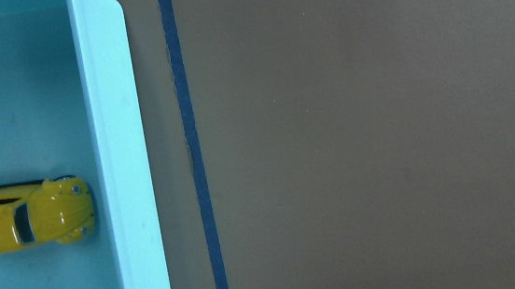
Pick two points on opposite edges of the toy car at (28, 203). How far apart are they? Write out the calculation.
True size ≈ 5.0 cm
Edges: (25, 181), (34, 245)
Size in pixels = sqrt((34 - 25)^2 + (245 - 181)^2) = 65 px
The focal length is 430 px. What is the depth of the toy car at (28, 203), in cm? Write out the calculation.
Distance from the camera = focal length * true size / size in pixels = 430 * 5.0 / 65 = 33.1 cm
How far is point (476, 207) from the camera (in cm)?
33.7
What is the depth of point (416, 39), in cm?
32.4
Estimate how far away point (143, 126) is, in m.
0.336
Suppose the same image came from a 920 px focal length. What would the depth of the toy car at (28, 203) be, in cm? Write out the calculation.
Distance from the camera = focal length * true size / size in pixels = 920 * 5.0 / 65 = 70.8 cm
